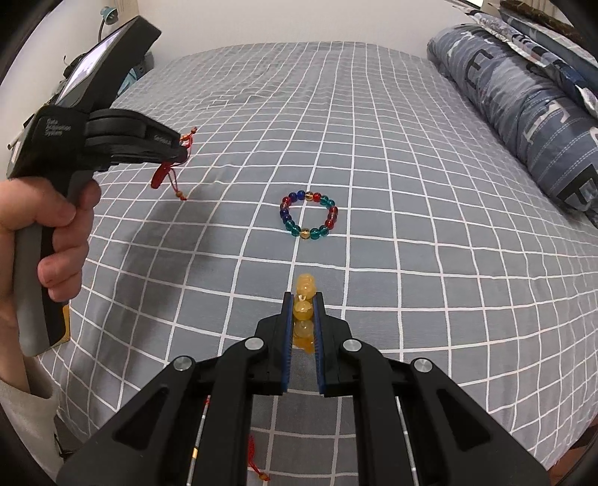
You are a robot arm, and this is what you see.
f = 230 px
[request] The point at 339,165 — depth? Roughly is fine.
[reply] approx. 293mm
[request] The point at 406,378 — depth? Roughly is fine.
[reply] approx. 60mm
[request] The point at 273,280 — depth? Roughly is fine.
[reply] approx. 199mm
[request] The point at 363,198 — depth? Roughly is fine.
[reply] approx. 255mm
[request] The point at 381,137 — depth? Roughly is fine.
[reply] approx. 352mm
